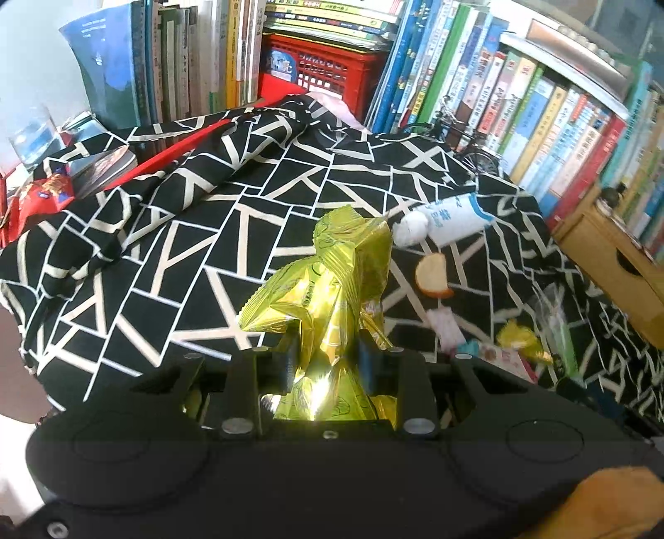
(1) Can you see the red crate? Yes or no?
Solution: Yes.
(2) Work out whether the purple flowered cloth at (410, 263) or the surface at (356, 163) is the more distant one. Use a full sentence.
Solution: I'd need a view that shows the purple flowered cloth, and this one doesn't.
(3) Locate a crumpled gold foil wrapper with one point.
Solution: (332, 282)
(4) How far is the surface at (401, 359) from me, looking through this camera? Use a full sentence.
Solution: In camera coordinates, the surface at (401, 359) has a depth of 94 millimetres.
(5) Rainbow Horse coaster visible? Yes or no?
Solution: No.
